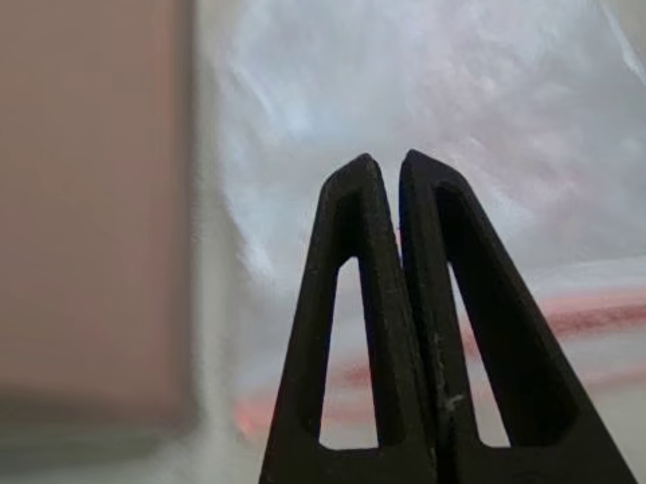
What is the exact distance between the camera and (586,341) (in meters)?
0.658

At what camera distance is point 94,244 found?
48.4 centimetres

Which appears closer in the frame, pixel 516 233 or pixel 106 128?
pixel 106 128

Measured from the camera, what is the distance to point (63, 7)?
1.468 feet

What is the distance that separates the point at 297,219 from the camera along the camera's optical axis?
0.697 m

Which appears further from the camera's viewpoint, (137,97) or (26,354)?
(137,97)

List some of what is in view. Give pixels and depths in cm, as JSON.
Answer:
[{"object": "new bag", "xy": [454, 79], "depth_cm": 70.6}]

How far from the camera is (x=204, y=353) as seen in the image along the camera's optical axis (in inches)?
27.05

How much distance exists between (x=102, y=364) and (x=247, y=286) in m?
0.215

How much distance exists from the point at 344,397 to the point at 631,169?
28.7cm

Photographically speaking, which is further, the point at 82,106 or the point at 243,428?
the point at 243,428

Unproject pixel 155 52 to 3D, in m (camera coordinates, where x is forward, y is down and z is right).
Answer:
(0.620, -0.136, -0.121)

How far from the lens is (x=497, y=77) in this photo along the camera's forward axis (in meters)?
0.704

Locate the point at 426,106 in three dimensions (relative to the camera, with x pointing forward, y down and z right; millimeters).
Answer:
(704, -110, 83)

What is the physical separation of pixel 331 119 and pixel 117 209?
9.44 inches

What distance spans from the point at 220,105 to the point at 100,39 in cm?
20.6

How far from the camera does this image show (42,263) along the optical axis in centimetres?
41.1

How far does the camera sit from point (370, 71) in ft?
2.346
